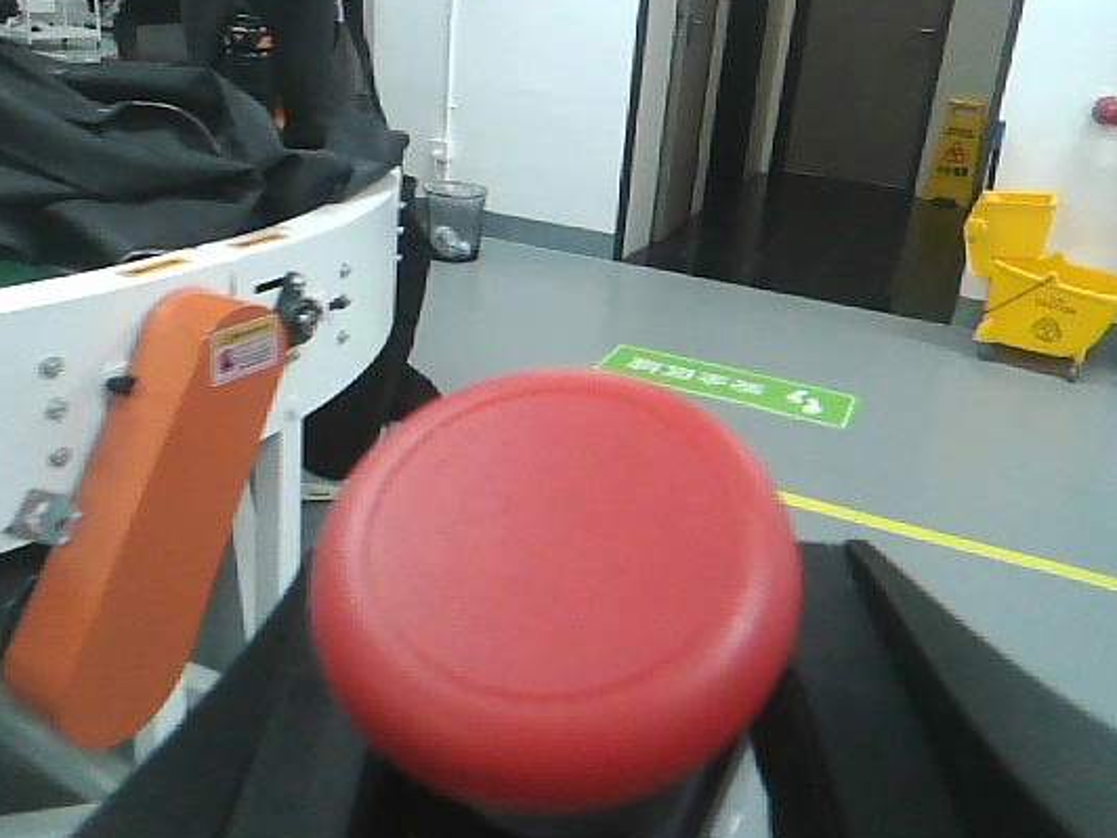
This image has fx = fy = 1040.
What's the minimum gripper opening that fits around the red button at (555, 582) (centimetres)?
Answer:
Roughly 3.6 cm.
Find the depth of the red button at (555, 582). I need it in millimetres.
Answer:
That's 76 mm.
